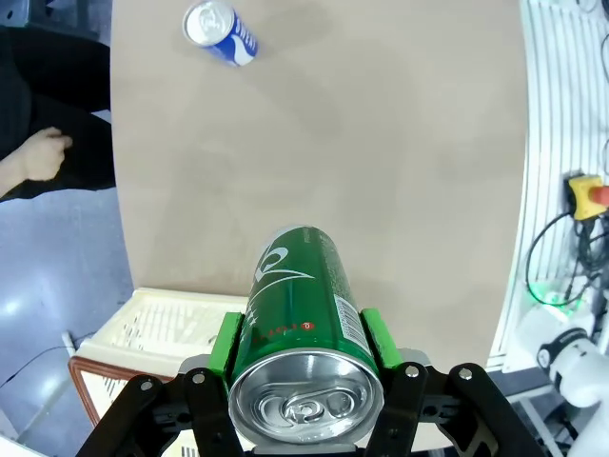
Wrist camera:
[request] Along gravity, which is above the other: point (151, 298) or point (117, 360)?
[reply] point (117, 360)
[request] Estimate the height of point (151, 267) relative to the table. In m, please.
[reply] about 0.000 metres
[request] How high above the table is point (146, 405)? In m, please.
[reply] about 0.382 metres
